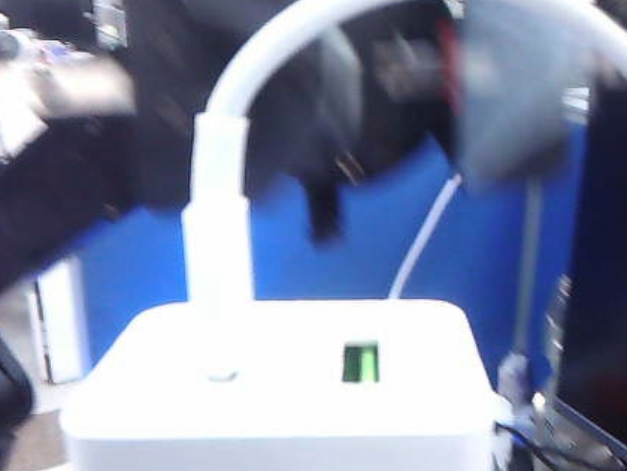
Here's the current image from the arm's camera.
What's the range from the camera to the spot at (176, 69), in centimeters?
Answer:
About 16.2 cm from the camera.
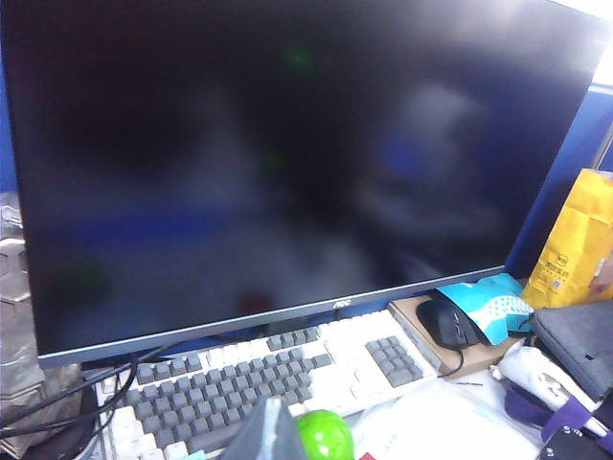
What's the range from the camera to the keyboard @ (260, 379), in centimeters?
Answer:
About 55.6 cm from the camera.
